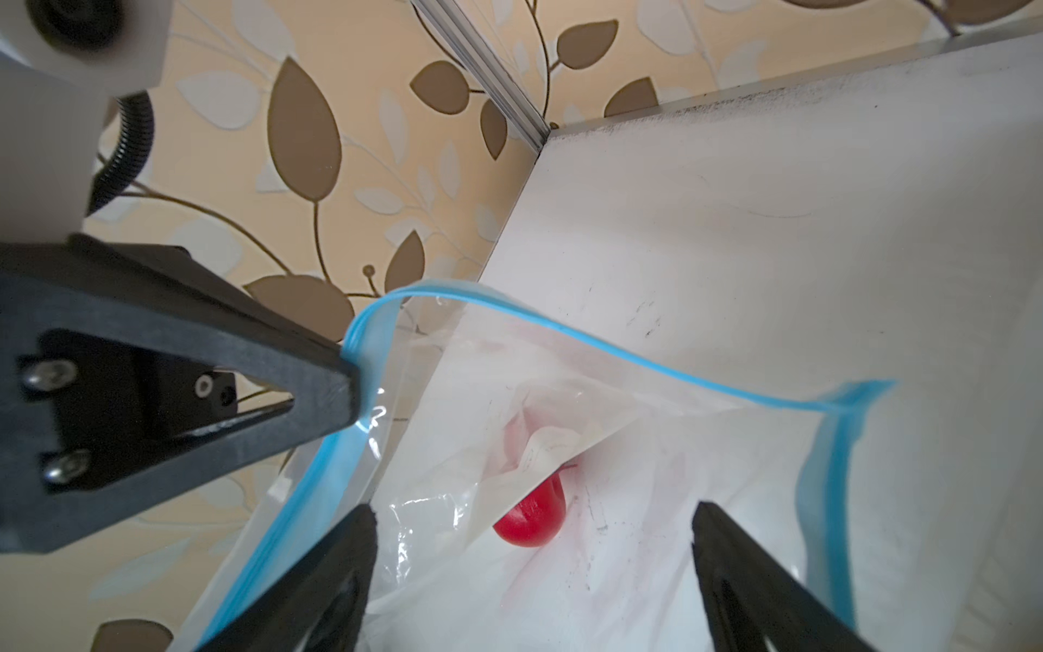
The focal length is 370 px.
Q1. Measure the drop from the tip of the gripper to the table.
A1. The tips are 231 millimetres up.

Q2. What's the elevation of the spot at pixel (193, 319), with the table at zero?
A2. It's 306 millimetres up.

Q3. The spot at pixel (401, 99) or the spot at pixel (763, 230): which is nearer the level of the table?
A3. It's the spot at pixel (763, 230).

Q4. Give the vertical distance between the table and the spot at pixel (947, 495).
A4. It's 0 millimetres up.

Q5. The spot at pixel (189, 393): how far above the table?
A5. Its height is 296 millimetres.

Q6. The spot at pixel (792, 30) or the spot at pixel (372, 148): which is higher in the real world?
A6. The spot at pixel (372, 148) is higher.

